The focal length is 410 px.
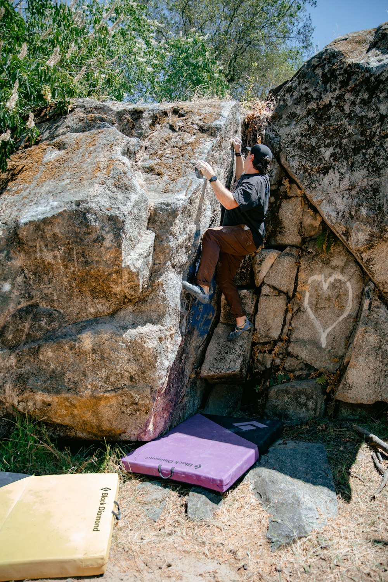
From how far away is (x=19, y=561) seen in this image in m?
2.40

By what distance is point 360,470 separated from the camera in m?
3.64

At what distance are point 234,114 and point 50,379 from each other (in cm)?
373

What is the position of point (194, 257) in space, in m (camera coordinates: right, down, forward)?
(0.01, -0.35, 4.33)

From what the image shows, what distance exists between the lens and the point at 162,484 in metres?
3.34

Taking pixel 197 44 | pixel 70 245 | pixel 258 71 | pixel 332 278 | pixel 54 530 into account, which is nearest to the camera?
pixel 54 530

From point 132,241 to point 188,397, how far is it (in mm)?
1881

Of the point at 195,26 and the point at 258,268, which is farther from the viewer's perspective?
the point at 195,26

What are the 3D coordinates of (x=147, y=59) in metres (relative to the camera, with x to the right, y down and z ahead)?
(-1.05, -5.24, 9.32)

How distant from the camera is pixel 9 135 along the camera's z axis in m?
4.34

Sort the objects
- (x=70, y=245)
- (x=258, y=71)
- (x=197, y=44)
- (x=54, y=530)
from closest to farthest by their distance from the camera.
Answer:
(x=54, y=530) < (x=70, y=245) < (x=197, y=44) < (x=258, y=71)

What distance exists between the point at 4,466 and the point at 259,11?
14.1 meters

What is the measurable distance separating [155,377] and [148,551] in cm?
130

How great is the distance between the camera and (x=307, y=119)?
15.5 ft

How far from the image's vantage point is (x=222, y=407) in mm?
4789

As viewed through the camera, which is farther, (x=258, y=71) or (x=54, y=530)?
(x=258, y=71)

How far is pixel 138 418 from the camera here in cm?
364

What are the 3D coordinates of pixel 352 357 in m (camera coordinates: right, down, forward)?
(1.68, 0.71, 4.35)

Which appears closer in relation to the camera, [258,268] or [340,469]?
[340,469]

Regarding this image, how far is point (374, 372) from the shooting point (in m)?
4.29

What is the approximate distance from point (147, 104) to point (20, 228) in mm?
2474

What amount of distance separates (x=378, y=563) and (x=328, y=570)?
1.11 feet

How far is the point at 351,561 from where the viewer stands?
2.68m
